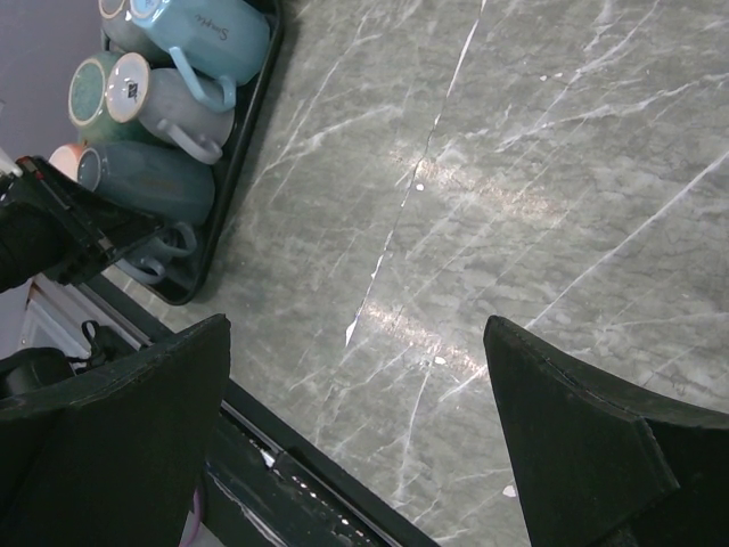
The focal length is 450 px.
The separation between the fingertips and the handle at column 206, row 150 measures 37.1 centimeters.
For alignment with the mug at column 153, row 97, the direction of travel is left.
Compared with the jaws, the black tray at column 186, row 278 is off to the left.
